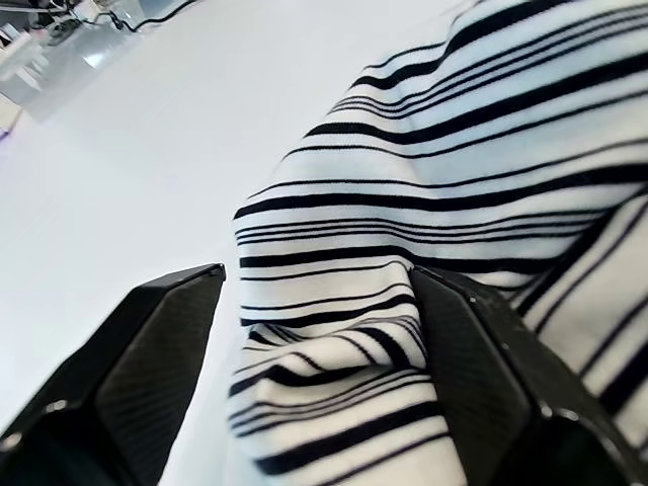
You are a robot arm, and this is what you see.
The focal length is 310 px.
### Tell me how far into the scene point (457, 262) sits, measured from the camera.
9.9 cm

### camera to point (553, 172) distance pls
7.9 cm

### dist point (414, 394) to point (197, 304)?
6.1 cm

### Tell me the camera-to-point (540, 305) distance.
8.1 cm

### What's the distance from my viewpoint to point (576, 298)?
7.4 cm

